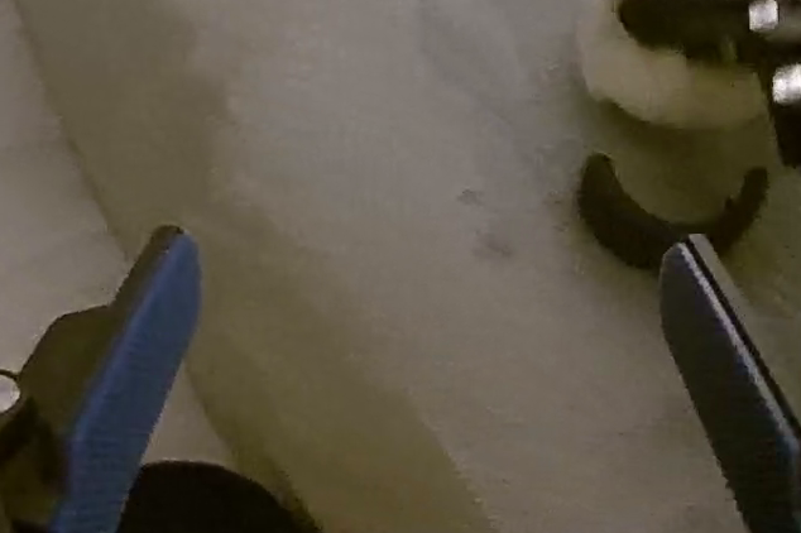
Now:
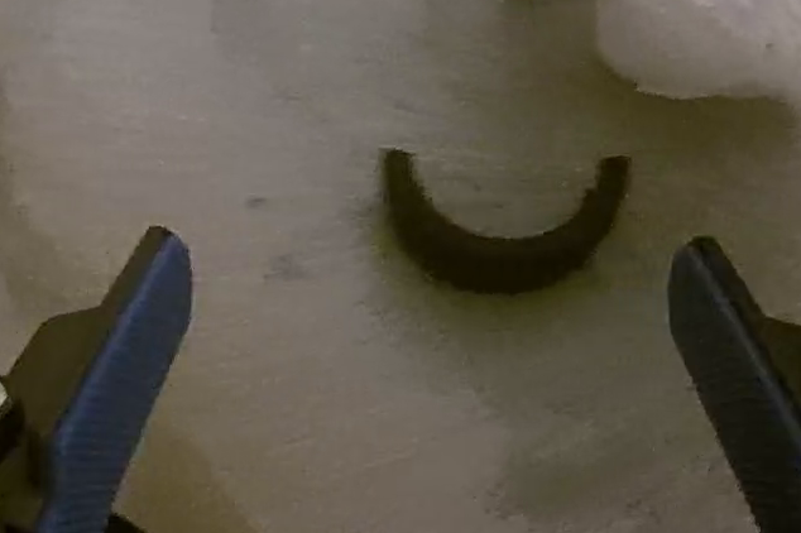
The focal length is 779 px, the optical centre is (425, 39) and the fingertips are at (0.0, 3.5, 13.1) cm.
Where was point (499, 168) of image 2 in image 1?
[672, 172]
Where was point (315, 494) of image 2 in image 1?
[512, 432]
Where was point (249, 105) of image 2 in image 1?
[459, 115]
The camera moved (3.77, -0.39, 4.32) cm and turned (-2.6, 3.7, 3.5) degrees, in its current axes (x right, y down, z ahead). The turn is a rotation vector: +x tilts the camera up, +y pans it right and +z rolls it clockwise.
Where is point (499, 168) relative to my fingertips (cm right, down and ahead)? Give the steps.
Match in image 1: (672, 172)
Lens distortion: too large to triangulate
Estimated depth: about 17.1 cm
Right of the camera = (x - centre x) * depth / focal length = (499 - 425) * 17.1 / 779 = 1.6 cm
Down from the camera = (y - centre y) * depth / focal length = (168 - 39) * 17.1 / 779 = 2.8 cm
Offset = (right, down, depth) - fingertips = (1.6, 2.8, 17.1) - (0.0, 3.5, 13.1) = (1.6, -0.7, 4.0) cm
Between the fingers? no
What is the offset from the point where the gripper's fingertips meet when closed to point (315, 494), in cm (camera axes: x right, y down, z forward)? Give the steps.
Match in image 1: (512, 432)
Lens distortion: too large to triangulate
Estimated depth: about 13.6 cm
Right of the camera: about -2.2 cm
Down from the camera: about 9.1 cm
Offset = (right, down, depth) - fingertips = (-2.2, 9.1, 13.6) - (0.0, 3.5, 13.1) = (-2.2, 5.6, 0.5) cm
Between the fingers? no
